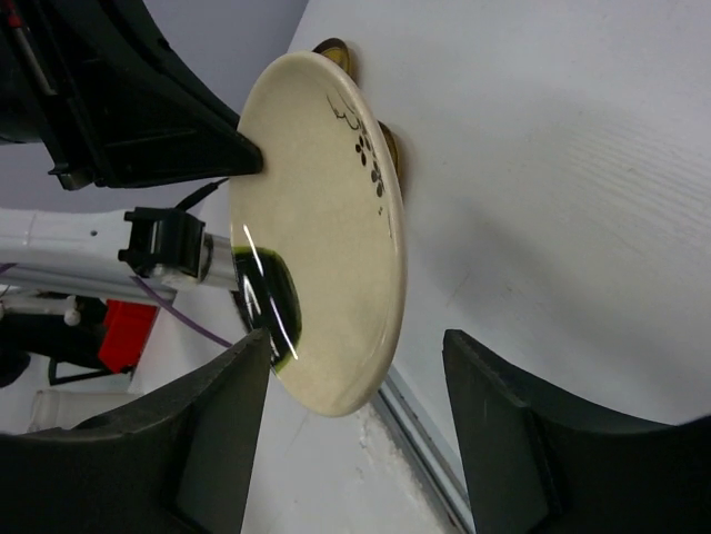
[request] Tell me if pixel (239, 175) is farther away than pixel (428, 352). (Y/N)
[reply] N.
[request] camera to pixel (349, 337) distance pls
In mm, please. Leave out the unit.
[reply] 168
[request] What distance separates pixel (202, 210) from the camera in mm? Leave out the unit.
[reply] 831
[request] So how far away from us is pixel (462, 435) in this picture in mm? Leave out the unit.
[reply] 122
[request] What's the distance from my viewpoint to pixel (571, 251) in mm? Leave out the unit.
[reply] 274
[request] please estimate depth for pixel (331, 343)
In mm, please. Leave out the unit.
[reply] 181
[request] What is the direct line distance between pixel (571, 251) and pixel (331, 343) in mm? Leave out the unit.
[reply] 177
